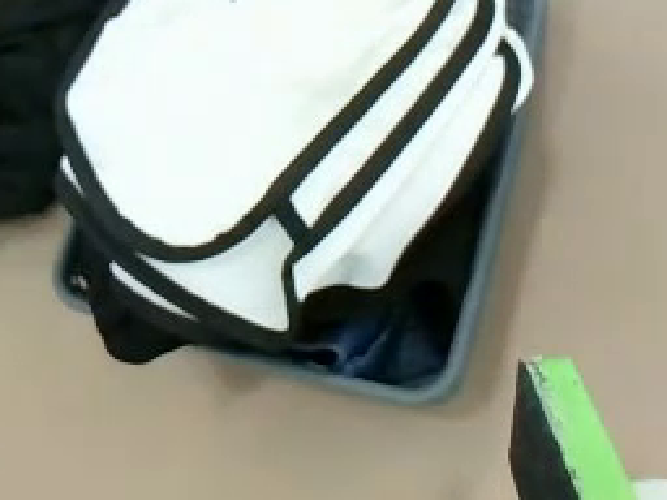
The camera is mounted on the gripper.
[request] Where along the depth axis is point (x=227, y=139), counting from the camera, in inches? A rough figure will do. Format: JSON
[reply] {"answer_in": 16}
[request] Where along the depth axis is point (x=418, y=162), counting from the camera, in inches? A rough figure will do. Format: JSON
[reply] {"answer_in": 16}
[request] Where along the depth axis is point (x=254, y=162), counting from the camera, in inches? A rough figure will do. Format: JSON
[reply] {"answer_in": 16}
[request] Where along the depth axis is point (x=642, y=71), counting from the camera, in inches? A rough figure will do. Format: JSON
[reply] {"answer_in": 23}
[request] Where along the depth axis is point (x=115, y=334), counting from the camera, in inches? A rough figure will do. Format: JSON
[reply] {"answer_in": 17}
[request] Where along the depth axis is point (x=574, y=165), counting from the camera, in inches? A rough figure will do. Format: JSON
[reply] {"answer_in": 23}
